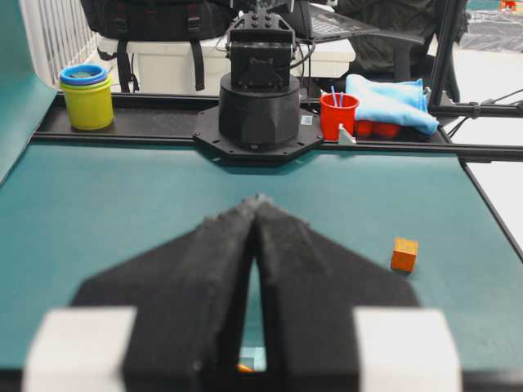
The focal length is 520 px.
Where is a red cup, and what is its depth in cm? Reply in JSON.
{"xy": [339, 114], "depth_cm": 81.6}
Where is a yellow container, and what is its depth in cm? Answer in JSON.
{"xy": [87, 98], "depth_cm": 83.3}
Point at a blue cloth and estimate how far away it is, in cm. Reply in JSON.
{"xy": [388, 103], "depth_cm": 88.0}
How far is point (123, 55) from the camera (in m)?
1.32
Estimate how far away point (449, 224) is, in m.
0.66
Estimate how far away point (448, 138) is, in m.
0.86
